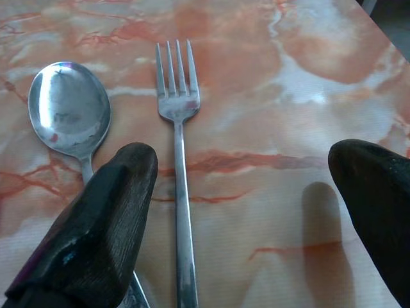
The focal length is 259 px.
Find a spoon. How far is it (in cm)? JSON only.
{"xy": [69, 111], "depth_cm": 13.5}
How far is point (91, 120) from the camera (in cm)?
13.5
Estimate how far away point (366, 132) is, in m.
0.12
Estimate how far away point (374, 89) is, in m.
0.14
